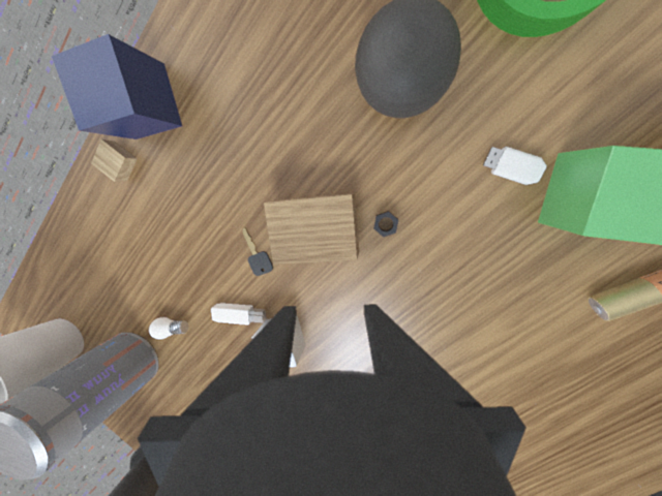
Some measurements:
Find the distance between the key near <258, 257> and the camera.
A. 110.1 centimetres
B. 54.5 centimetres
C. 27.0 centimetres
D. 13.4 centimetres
C
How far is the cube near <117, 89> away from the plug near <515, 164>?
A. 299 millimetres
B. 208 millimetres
A
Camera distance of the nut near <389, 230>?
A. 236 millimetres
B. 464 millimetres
A
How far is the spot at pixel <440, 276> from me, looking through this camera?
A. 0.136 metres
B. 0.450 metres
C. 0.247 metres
C
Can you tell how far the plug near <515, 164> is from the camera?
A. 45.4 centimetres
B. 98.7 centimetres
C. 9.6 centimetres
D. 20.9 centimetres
D
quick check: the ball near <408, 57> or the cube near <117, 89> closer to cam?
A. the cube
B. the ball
B
